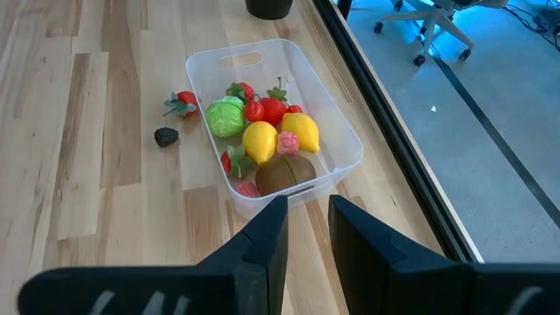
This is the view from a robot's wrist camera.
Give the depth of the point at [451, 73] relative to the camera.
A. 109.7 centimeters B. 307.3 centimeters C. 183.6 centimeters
C
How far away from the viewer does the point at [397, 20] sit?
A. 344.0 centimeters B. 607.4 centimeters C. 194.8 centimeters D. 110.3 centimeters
C
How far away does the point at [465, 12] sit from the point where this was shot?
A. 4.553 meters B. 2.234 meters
B
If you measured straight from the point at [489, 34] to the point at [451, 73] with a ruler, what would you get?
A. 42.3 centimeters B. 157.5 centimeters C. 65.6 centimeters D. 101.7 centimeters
C
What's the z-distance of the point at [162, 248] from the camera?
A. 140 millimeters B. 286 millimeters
B
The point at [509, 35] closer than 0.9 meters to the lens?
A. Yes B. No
B
